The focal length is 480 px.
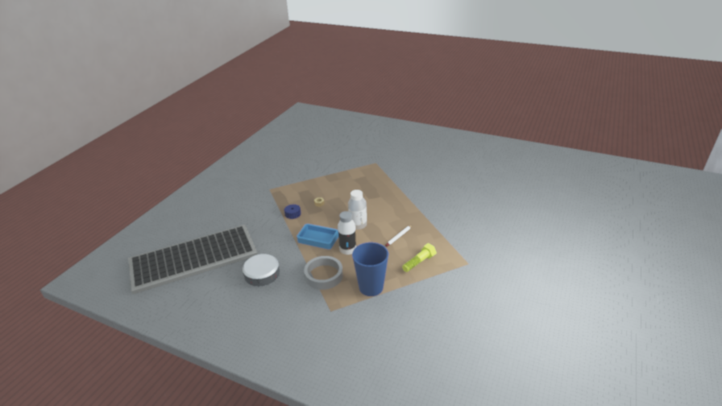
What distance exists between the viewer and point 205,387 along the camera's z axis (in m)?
1.793

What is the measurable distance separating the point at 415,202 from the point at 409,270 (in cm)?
29.8

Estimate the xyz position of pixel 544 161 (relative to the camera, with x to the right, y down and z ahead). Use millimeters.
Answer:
(598, -135, 1557)

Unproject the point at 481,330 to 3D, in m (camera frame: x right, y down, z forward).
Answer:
(0.253, 0.269, 1.004)

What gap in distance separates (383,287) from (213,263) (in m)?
0.427

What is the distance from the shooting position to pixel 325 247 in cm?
123.3

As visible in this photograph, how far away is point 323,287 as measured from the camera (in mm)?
1112

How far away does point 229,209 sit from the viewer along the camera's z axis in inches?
54.78

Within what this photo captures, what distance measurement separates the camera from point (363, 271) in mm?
1039

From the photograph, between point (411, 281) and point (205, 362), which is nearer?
point (205, 362)

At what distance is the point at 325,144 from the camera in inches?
66.92

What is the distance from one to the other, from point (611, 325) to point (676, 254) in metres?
0.331

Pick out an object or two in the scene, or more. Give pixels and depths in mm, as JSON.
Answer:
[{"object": "tray", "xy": [317, 236], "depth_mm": 1273}, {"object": "bottle", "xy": [346, 233], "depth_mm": 1174}, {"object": "cup", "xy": [371, 274], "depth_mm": 1040}, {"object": "bolt", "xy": [420, 257], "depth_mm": 1161}]

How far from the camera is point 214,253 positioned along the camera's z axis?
1.209m

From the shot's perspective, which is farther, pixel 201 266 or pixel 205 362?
pixel 201 266

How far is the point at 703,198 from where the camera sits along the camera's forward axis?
1363 mm

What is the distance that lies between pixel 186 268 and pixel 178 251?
2.97 inches

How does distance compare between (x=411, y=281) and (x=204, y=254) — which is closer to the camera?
(x=411, y=281)
